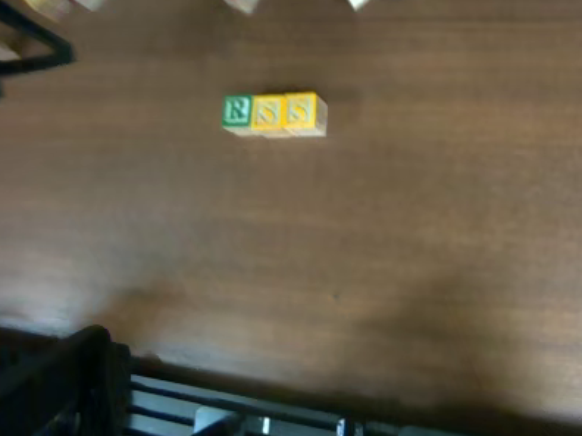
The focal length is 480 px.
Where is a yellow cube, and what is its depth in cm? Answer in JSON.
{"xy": [307, 110], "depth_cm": 41.5}
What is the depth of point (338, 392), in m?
0.397
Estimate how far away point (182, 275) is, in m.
0.458
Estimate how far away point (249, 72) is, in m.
0.474
